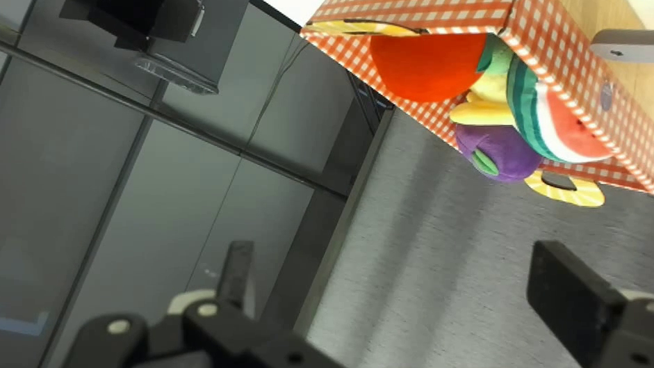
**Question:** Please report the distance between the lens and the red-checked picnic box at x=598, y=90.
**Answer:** 334 mm.

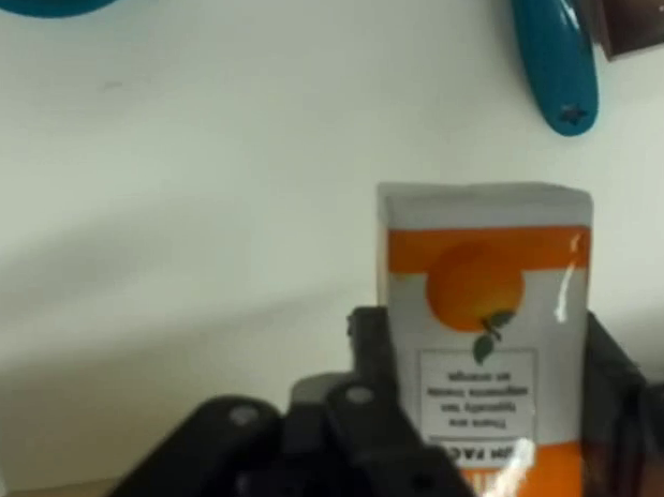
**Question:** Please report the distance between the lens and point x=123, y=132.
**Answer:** 253 mm.

